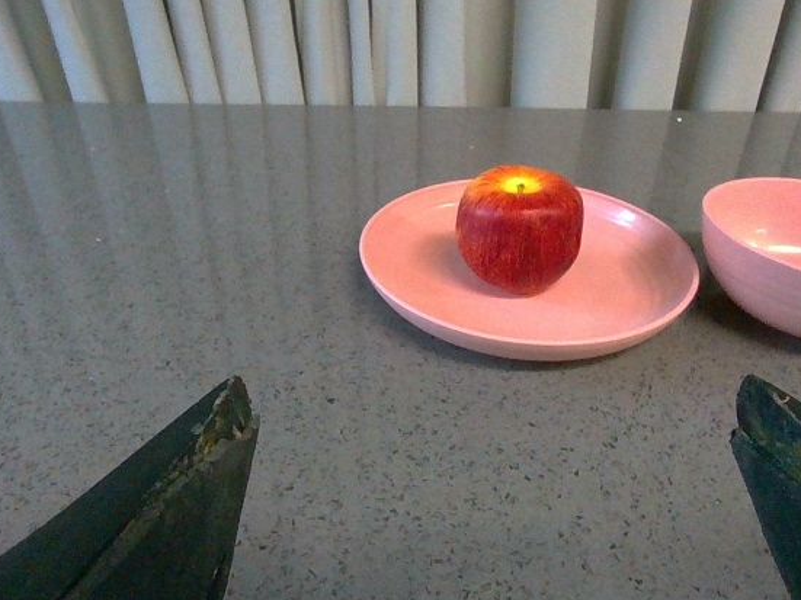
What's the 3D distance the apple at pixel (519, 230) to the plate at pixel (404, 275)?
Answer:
Around 8.2 centimeters.
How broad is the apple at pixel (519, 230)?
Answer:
Around 7.0 centimeters.
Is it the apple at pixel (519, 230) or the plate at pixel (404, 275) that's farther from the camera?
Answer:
The plate.
